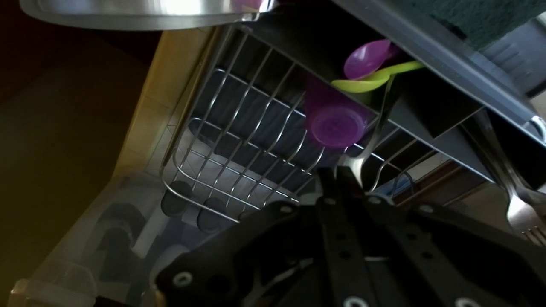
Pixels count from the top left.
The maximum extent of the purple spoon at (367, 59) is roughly 3.6 cm.
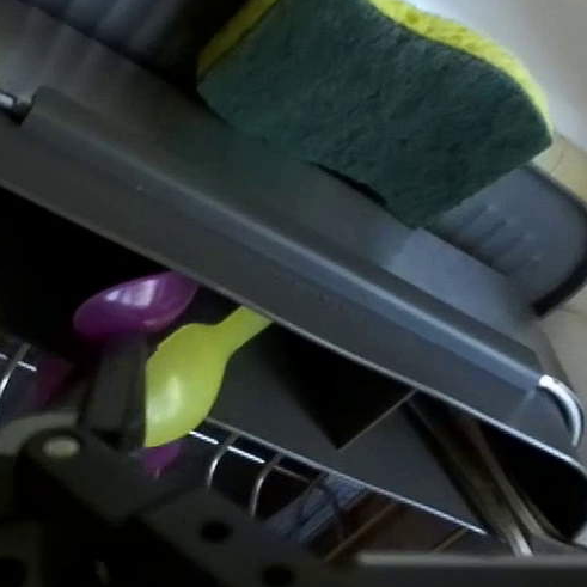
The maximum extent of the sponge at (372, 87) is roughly 11.6 cm.
